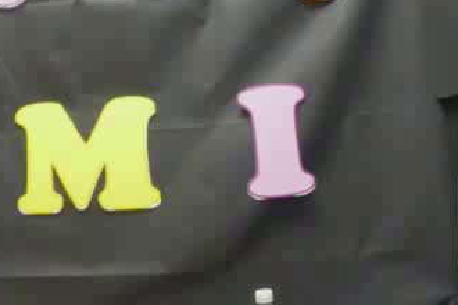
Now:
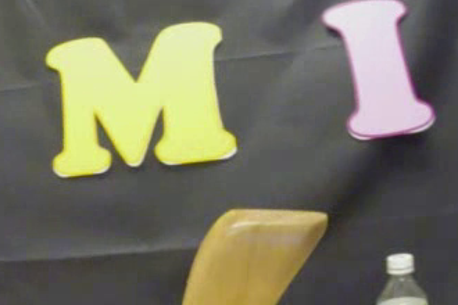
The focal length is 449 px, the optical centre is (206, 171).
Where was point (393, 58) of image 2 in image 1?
[288, 136]
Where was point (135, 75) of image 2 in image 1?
[85, 137]
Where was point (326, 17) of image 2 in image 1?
[240, 98]
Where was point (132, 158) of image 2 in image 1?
[80, 203]
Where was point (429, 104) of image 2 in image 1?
[313, 174]
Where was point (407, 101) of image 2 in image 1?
[295, 171]
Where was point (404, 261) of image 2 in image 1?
[266, 293]
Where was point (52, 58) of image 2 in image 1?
[19, 117]
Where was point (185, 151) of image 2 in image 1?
[121, 200]
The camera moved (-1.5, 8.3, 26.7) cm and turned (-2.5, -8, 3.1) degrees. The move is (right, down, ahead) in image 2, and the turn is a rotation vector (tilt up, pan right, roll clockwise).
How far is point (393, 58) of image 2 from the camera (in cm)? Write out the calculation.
Match in image 1: (288, 136)
Lens distortion: too large to triangulate
Depth ≈ 80.9 cm
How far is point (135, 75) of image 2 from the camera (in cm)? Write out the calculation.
Match in image 1: (85, 137)
Lens distortion: too large to triangulate
Depth ≈ 87.4 cm
